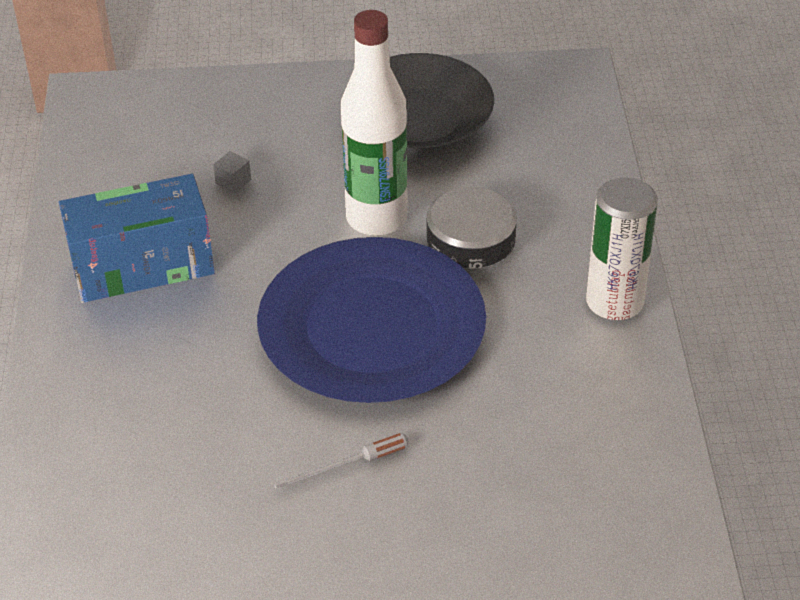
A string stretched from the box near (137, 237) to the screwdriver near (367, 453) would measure 0.3 m.
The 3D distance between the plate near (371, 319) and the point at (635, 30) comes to 1.7 m.
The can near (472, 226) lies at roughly 1.5 m from the camera.
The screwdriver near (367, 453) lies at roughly 1.4 m from the camera.
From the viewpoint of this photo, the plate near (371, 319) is 1.5 m away.
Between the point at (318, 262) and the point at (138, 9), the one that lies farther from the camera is the point at (138, 9).
